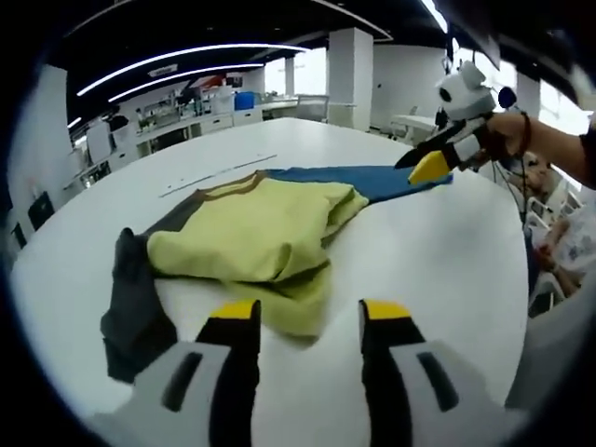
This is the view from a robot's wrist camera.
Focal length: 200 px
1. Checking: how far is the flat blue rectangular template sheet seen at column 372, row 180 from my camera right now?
34.2 cm
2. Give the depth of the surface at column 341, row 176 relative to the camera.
35.1 cm
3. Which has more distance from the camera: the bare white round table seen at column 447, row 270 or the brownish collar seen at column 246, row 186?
the brownish collar
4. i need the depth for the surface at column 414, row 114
243.2 cm
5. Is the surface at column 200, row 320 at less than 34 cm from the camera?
yes
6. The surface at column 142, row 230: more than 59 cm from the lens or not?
no
